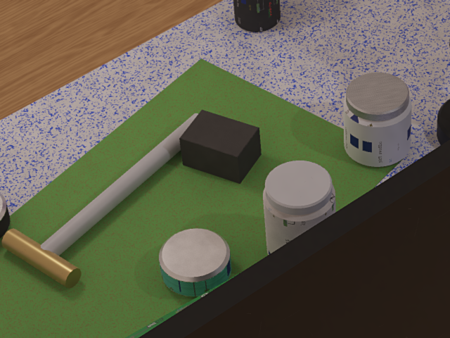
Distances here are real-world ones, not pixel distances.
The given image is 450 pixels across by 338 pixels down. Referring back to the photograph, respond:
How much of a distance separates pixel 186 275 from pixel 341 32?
0.52 metres

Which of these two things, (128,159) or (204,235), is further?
(128,159)

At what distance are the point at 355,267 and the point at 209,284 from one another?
0.65 meters

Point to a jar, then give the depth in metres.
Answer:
(295,201), 1.633 metres

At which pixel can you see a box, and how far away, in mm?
(221, 146), 1802 mm

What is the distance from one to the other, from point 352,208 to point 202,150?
2.622ft

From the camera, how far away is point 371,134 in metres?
1.78

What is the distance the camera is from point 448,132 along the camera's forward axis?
181.4 cm

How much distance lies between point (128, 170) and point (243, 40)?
1.028ft

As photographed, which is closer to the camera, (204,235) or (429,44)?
(204,235)

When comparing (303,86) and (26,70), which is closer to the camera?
(303,86)

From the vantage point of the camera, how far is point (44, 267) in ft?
5.64

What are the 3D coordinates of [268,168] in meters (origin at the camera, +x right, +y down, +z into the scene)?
(0.056, 0.000, 1.839)

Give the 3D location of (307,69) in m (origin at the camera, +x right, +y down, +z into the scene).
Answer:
(0.114, -0.137, 1.972)

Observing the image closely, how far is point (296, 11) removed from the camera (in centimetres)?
206.3

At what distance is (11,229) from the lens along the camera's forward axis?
175.9cm

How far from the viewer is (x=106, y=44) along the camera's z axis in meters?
3.32

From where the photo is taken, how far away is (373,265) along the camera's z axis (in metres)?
1.06

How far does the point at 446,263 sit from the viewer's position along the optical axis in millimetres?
1126
